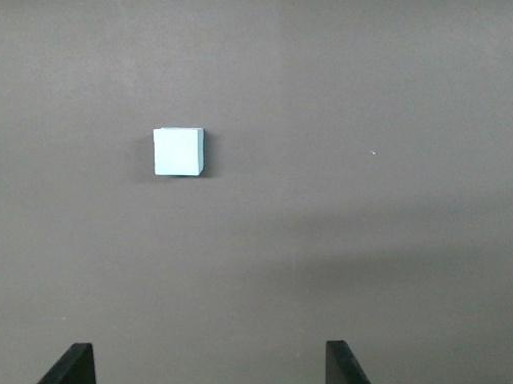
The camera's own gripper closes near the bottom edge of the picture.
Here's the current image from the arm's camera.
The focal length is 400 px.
The light blue block is positioned to the gripper's left.
Measured along the approach axis, the fingertips are short of the light blue block by 36.5 cm.
Aiming the end effector at the light blue block requires, in the camera image, a move up.
